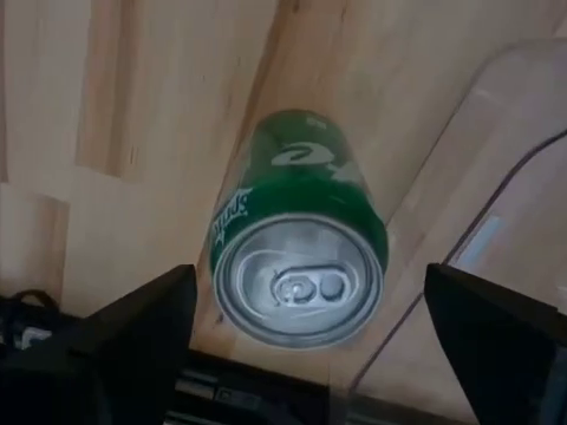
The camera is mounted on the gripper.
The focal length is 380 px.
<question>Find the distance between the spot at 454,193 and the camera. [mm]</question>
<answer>241 mm</answer>
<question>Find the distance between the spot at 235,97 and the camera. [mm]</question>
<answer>217 mm</answer>
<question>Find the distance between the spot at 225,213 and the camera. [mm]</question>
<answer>128 mm</answer>
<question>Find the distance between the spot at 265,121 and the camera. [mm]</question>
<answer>216 mm</answer>
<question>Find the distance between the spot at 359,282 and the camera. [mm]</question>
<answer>124 mm</answer>
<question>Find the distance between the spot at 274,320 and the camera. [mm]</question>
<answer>129 mm</answer>
